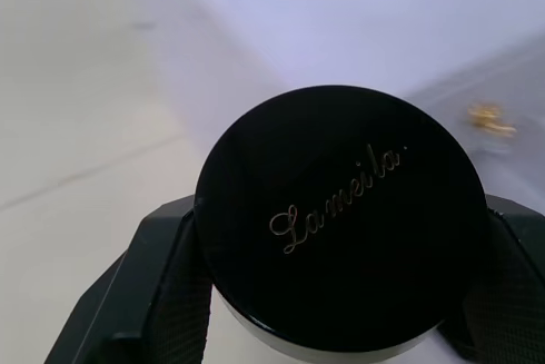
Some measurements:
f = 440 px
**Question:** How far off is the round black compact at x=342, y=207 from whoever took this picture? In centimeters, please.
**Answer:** From where the picture was taken, the round black compact at x=342, y=207 is about 7.6 cm away.

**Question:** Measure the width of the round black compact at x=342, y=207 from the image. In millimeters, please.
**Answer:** In reality, the round black compact at x=342, y=207 is 49 mm wide.

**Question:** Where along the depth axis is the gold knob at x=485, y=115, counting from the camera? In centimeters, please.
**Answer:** The camera sees the gold knob at x=485, y=115 at a depth of 17.8 cm.

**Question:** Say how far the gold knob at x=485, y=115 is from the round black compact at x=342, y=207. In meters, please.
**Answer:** distance from the gold knob at x=485, y=115 to the round black compact at x=342, y=207 is roughly 0.126 m

